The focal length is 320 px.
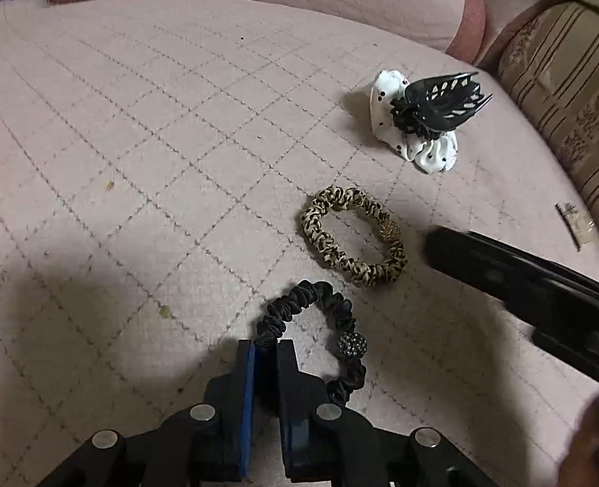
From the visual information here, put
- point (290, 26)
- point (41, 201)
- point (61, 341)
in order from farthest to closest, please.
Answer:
point (290, 26)
point (41, 201)
point (61, 341)

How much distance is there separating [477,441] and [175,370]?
0.541 feet

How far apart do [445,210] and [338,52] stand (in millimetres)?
209

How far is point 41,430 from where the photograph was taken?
7.5cm

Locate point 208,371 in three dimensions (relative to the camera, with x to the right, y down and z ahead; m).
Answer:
(-0.035, 0.051, 0.114)

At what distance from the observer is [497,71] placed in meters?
0.541

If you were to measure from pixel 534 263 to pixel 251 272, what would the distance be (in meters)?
0.120

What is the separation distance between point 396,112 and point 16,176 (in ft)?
0.793

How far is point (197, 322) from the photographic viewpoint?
123 mm

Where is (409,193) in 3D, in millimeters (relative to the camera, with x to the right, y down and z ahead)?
(78, -35, 213)

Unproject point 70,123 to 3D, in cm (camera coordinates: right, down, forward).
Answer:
(-14.2, -8.0, 15.2)

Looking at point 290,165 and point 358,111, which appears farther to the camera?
point 358,111

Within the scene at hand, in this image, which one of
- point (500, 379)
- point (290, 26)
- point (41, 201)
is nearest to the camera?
point (41, 201)

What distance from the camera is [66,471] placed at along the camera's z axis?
0.138 feet

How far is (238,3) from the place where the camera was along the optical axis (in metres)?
0.325

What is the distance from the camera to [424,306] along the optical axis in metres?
0.167

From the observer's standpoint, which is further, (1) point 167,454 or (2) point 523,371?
(2) point 523,371

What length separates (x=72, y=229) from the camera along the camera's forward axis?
123mm

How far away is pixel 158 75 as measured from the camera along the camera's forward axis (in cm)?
19.7

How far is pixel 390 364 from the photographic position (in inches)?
5.59

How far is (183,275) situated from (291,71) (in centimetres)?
20.5

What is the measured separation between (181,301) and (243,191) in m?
0.069
